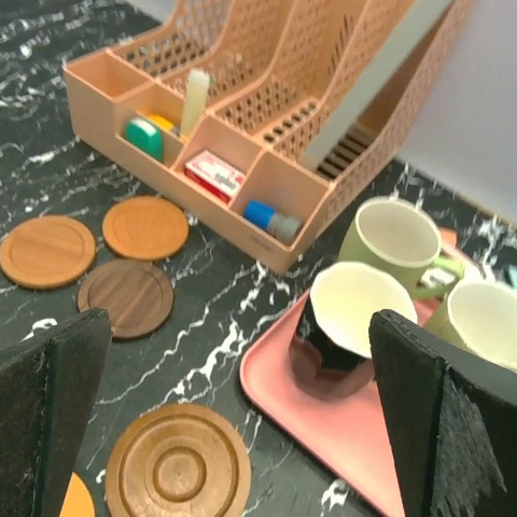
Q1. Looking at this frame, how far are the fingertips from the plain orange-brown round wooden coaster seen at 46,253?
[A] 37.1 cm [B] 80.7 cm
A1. A

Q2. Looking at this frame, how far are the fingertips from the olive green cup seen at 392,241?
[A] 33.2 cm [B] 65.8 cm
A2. A

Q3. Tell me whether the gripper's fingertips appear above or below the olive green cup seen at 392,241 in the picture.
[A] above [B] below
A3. B

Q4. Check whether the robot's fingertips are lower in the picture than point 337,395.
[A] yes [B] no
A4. B

